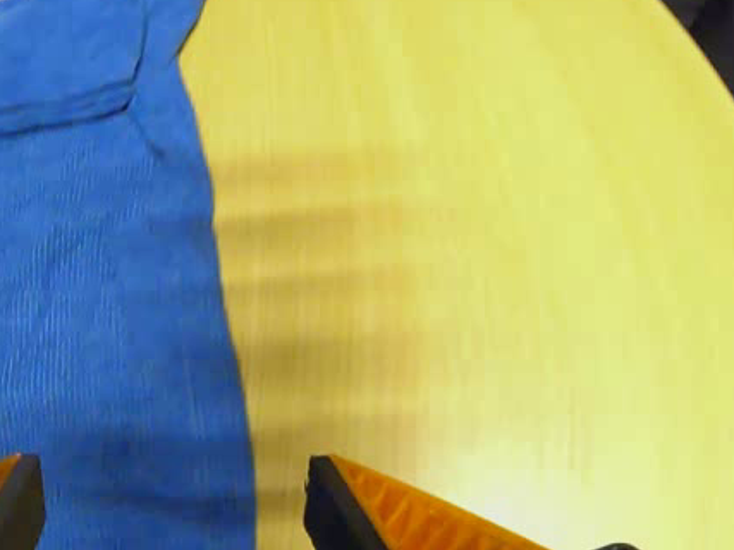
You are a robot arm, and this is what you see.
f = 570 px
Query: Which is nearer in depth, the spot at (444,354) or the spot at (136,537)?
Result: The spot at (136,537)
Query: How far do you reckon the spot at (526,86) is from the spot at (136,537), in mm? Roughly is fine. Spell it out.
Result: Three hundred seventy-seven millimetres
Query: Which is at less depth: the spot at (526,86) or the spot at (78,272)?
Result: The spot at (78,272)
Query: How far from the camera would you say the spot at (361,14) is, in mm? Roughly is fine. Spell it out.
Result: Three hundred eighty-five millimetres
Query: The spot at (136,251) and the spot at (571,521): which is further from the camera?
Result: The spot at (136,251)
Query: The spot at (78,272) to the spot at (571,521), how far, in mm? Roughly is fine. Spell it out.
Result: Three hundred one millimetres
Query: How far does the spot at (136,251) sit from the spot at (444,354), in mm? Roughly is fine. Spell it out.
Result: One hundred seventy-four millimetres
